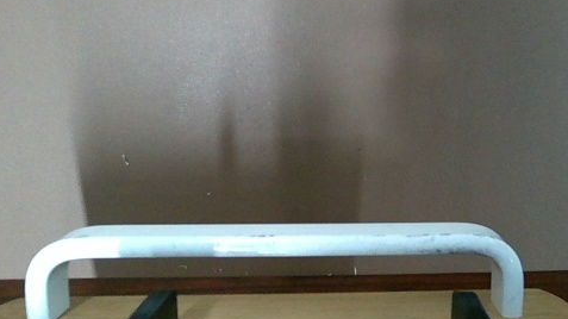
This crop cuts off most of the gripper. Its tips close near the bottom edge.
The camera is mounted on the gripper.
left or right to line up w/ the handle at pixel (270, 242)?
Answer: Should be left.
